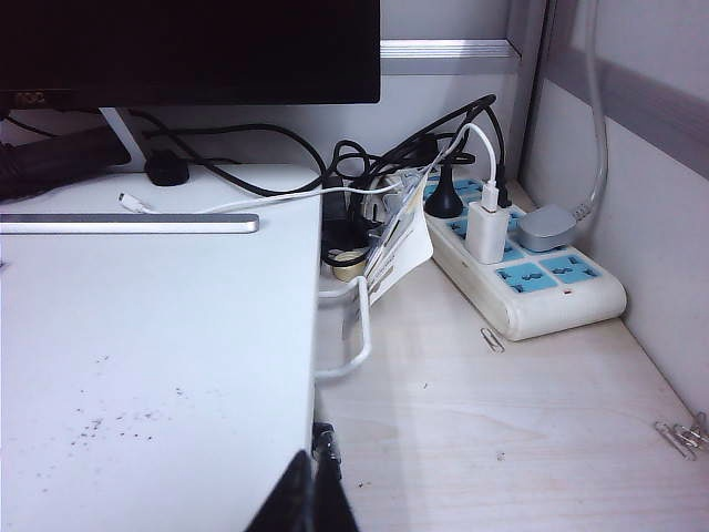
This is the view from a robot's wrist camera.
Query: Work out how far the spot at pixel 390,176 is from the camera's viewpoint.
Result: 53.9 cm
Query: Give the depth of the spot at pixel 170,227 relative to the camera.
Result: 38.5 cm
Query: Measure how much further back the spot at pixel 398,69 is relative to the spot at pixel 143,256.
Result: 18.0 cm
